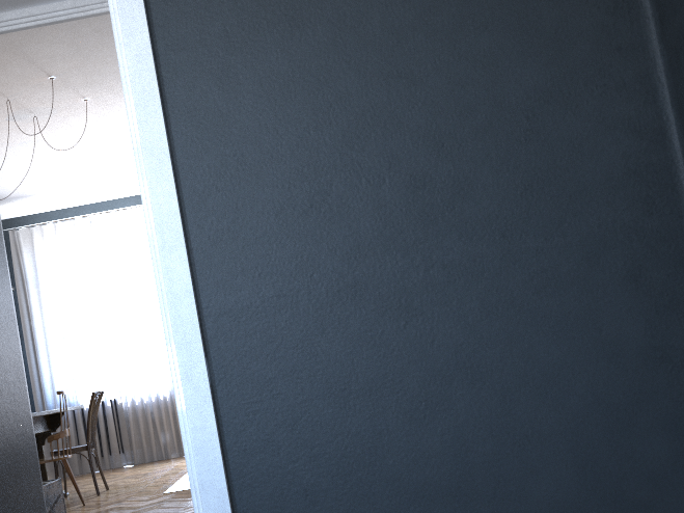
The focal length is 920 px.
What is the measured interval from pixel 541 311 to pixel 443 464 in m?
0.49

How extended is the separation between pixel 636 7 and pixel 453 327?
3.31 ft

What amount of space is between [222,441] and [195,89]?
0.97 m

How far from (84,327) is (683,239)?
825 centimetres

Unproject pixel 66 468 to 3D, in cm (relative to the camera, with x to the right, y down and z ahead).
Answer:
(-199, 153, 646)

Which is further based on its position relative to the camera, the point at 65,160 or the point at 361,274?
the point at 65,160

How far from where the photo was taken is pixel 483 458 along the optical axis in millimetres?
2453

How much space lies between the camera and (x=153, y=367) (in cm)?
983

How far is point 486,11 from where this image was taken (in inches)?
103

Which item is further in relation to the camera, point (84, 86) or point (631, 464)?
point (84, 86)

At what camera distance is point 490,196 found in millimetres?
2540

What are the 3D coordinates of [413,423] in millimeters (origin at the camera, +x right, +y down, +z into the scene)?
(191, 445, 2457)

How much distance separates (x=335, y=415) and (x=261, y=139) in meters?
0.78

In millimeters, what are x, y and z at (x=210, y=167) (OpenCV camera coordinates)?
(-362, -243, 2524)

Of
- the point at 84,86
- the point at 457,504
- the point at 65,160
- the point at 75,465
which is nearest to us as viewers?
the point at 457,504

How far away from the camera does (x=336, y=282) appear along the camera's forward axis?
8.19ft

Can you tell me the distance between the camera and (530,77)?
8.48ft

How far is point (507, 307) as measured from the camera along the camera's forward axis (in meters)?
2.50

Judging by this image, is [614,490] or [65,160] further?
[65,160]

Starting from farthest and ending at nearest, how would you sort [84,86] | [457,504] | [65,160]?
1. [65,160]
2. [84,86]
3. [457,504]

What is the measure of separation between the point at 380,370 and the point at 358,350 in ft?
0.26

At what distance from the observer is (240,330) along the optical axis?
2471 mm

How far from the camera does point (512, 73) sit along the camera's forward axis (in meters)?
2.58
